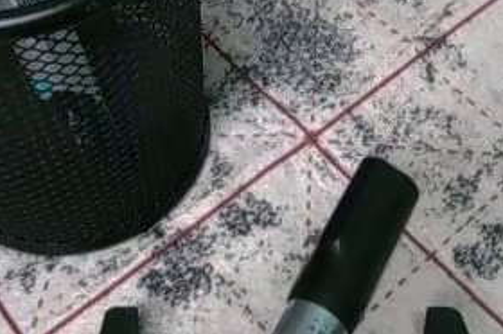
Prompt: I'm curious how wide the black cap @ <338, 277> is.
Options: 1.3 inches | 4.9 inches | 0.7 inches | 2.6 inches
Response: 0.7 inches

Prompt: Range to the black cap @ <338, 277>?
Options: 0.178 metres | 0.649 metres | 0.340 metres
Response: 0.178 metres

